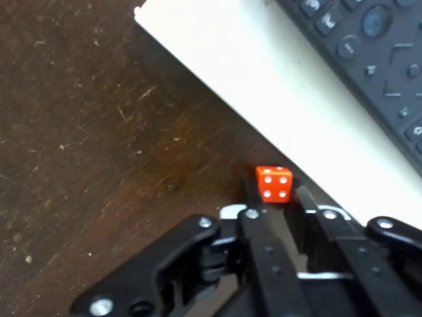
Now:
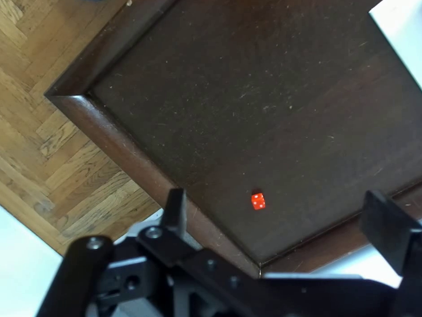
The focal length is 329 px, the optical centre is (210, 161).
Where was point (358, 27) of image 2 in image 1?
[123, 56]
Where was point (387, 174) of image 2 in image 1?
out of view
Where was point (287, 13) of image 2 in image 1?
out of view
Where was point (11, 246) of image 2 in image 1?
out of view
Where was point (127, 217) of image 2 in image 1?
out of view
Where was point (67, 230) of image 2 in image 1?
out of view
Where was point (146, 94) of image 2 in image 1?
out of view
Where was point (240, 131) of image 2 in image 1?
out of view
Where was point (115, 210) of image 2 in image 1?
out of view
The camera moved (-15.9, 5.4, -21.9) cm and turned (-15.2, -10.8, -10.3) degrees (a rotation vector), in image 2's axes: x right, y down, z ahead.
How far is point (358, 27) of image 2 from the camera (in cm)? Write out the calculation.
Same point in image 1: (123, 56)
Lens distortion: small
Without the rotation = (123, 56) rotated by (15.2, 10.8, 10.3) degrees = (210, -57)
Parallax in x = 210 - 358 = -148 px
Pixels from centre = 210 - 210 = 0 px
Depth = (focal length * move right - pixels from centre * move ahead) / parallax = (329 * (-15.9) - 0 * (-21.9)) / (-148) = (-5231.1 - 0) / (-148) = -5231.1 / (-148) = 35.3 cm
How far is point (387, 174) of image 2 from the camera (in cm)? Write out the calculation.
Same point in image 1: out of view, so can't triangulate
Depth ~ 43.0 cm
